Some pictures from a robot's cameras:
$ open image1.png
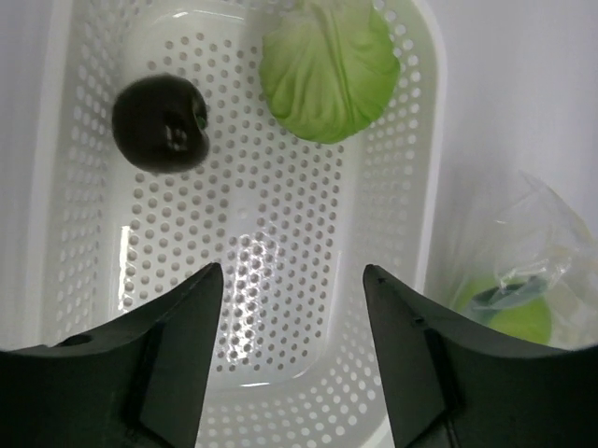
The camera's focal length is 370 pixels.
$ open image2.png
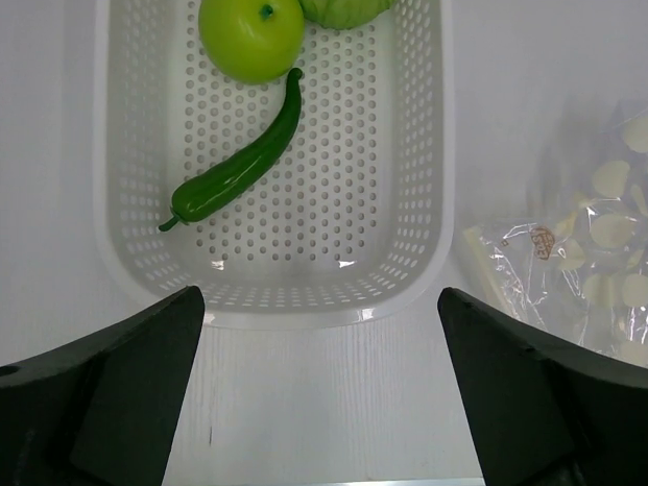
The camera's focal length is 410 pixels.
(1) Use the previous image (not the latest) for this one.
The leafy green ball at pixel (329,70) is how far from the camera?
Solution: 22.9 centimeters
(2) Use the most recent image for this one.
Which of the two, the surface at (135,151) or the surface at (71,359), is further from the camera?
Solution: the surface at (135,151)
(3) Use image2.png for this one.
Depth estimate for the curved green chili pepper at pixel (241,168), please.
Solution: 32.5 centimeters
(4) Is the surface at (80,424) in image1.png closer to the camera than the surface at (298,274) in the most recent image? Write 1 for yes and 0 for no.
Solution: 1
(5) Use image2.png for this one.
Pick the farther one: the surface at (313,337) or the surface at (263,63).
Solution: the surface at (313,337)
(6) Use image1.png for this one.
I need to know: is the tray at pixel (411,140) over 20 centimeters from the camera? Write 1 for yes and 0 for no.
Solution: 1
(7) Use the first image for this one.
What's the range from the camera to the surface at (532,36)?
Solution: 38.6 centimeters
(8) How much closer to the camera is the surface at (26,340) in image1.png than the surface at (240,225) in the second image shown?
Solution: 16.3 centimeters
